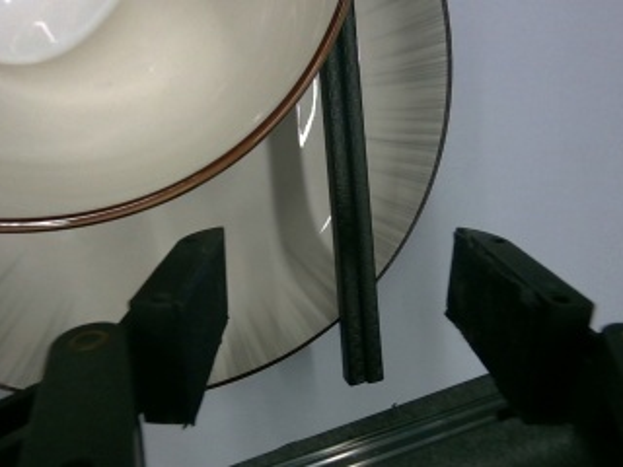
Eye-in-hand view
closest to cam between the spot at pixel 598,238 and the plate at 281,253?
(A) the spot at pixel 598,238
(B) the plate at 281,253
B
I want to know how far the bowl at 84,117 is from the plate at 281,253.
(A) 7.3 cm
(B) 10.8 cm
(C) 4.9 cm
A
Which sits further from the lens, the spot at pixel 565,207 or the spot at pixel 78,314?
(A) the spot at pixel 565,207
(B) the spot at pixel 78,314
A
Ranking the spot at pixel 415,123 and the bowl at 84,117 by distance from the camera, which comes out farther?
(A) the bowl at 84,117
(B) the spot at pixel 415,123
B
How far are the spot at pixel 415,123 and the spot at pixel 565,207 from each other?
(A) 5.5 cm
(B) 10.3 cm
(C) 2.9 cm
B
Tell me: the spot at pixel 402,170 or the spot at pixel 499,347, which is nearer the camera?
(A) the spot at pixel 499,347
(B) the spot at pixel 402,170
A
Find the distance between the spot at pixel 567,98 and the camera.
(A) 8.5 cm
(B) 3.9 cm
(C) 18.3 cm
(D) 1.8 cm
C
